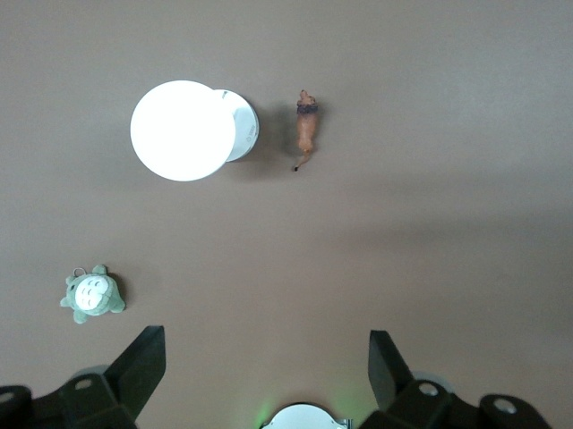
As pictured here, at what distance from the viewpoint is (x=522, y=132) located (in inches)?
23.20

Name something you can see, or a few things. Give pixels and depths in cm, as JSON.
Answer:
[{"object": "lion statue", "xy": [307, 130], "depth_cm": 54.9}]

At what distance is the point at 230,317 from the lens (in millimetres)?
685

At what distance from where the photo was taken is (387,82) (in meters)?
0.581

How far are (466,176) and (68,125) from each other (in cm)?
71.3

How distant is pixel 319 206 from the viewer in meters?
0.630

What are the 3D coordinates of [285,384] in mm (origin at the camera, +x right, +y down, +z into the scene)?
(-9, 344, 713)

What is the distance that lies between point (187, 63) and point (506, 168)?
580 millimetres

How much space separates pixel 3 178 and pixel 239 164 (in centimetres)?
44.6

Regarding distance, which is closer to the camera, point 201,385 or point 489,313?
point 489,313

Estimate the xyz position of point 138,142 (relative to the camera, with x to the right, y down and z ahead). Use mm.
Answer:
(-169, -85, 387)

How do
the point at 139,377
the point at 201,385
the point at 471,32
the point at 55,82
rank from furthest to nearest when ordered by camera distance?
the point at 201,385 > the point at 55,82 > the point at 471,32 > the point at 139,377

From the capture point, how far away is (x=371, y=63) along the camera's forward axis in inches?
22.67

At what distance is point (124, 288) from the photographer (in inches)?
26.81

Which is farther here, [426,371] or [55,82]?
[426,371]

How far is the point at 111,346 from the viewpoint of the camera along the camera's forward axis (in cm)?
71.0

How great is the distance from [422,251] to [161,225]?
48.8 cm

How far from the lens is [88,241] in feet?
2.173
